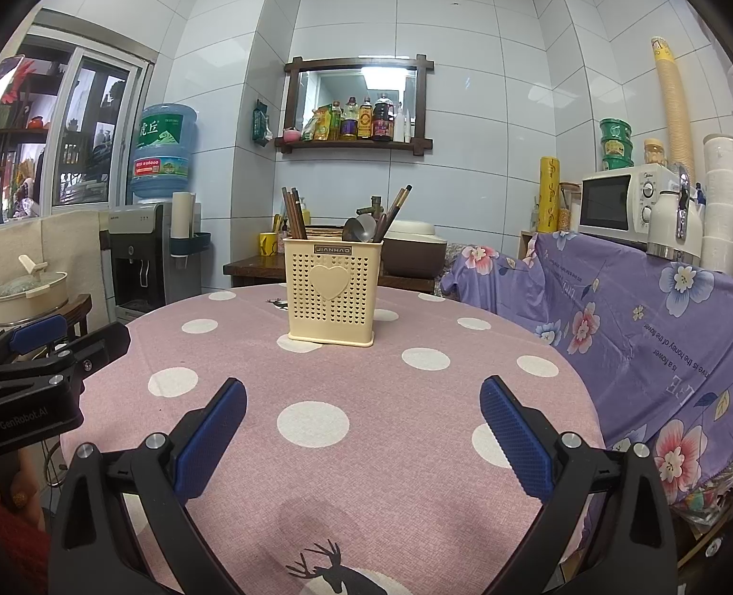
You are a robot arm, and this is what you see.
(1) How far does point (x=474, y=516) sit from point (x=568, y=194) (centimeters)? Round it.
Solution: 134 cm
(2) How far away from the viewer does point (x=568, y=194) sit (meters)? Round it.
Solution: 1.02 m
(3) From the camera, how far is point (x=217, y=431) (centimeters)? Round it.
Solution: 8 cm
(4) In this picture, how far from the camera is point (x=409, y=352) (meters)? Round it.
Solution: 0.43 m
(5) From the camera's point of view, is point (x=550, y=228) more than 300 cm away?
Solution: no
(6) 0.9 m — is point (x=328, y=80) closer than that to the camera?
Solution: no
